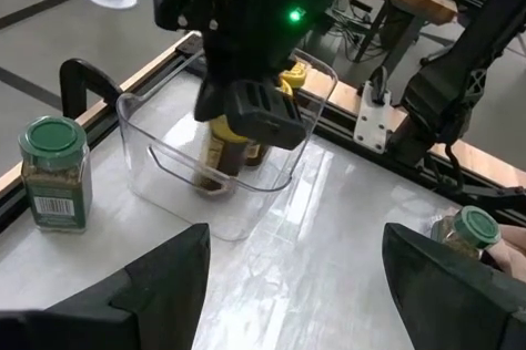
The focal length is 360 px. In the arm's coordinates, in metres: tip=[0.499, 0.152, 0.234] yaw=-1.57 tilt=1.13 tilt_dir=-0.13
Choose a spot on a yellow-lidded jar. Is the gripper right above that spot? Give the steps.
Yellow-lidded jar: at (223, 155)
Spot straight below the gripper: below the image
Gap right in the image ≈ -0.013 m
Gap up in the image ≈ 0.204 m
Image right, in the arm's axes = (cos(yaw), sin(yaw)) = (cos(-1.57), sin(-1.57)) = (0.001, -1.000)
Image up, in the arm's axes = (-sin(yaw), cos(yaw)) = (1.000, 0.001)
Move = gap right · image right + gap up · image up = -0.013 · (0.001, -1.000) + 0.204 · (1.000, 0.001) = (0.204, 0.013) m
Target = tip + move = (0.499, 0.152) + (0.204, 0.013) = (0.703, 0.165) m
Distance to move = √(0.204² + 0.013²) = 0.204 m
Lined up (within 0.02 m)? 0.204 ≥ 0.02, so no
